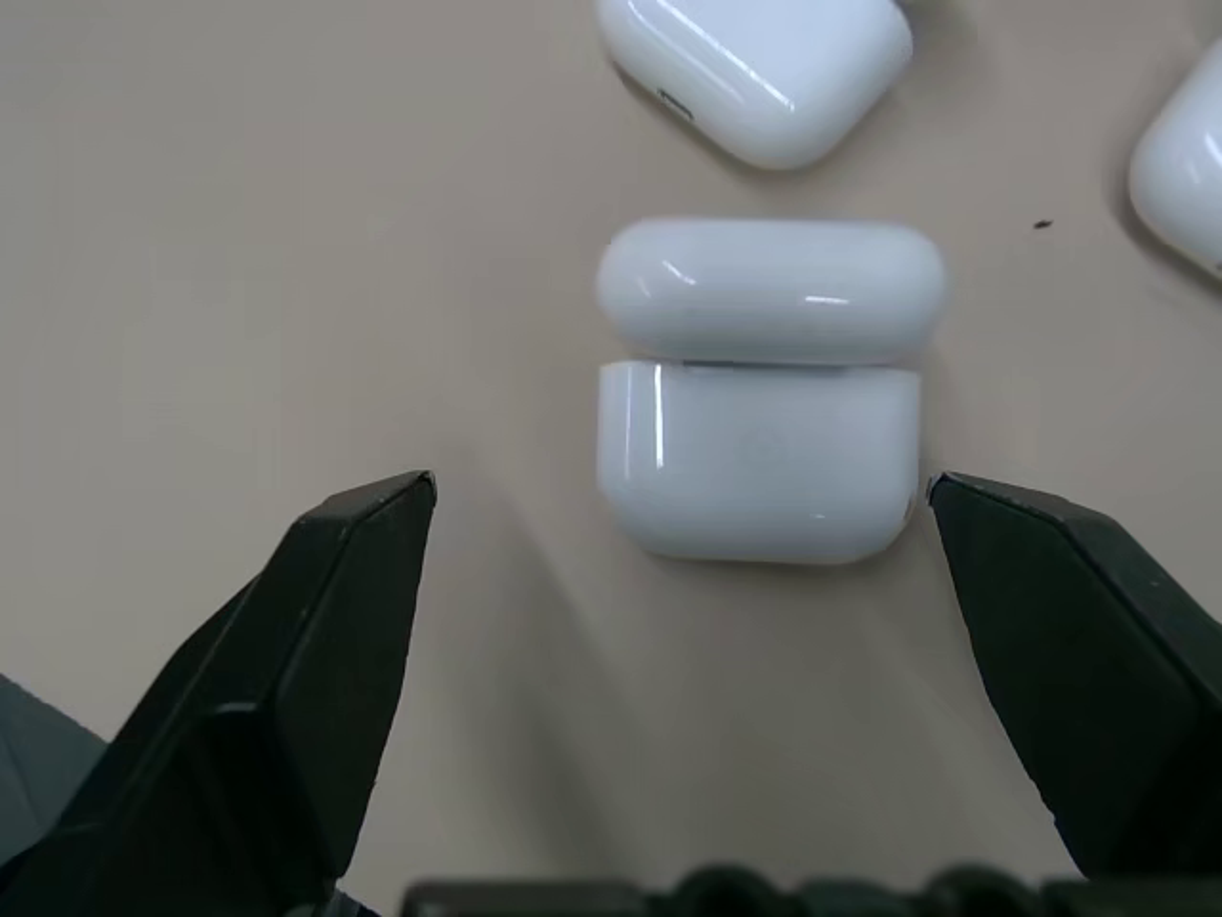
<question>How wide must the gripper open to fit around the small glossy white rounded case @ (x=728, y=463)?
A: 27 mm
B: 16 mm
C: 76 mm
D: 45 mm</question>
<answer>A</answer>
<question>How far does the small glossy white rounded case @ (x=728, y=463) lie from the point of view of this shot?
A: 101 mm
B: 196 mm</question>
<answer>A</answer>
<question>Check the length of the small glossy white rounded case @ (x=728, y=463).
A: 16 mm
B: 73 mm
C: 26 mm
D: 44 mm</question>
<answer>D</answer>
